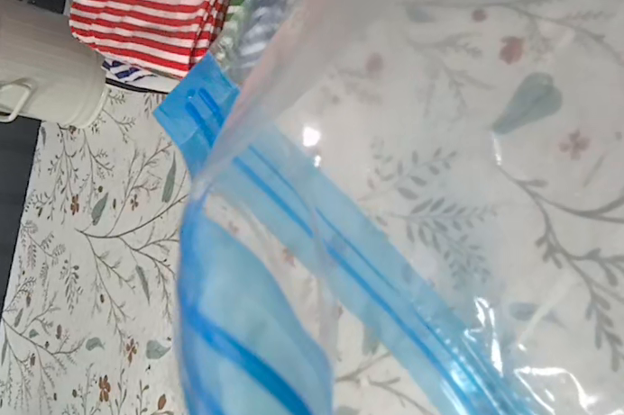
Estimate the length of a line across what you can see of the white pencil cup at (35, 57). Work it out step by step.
Real size ≈ 9.1 cm
Edges: (10, 121), (54, 12)
Size in pixels = √((54 − 10)² + (121 − 12)²) = 118 px
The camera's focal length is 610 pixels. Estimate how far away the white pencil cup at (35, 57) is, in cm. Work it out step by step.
Depth = focal length × real size ÷ size in pixels = 610 × 9.1 ÷ 118 = 47.0 cm
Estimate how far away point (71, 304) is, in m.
0.52
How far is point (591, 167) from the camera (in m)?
0.23
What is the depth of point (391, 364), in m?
0.28
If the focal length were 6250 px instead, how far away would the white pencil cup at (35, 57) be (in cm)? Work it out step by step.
Depth = focal length × real size ÷ size in pixels = 6250 × 9.1 ÷ 118 = 482.0 cm
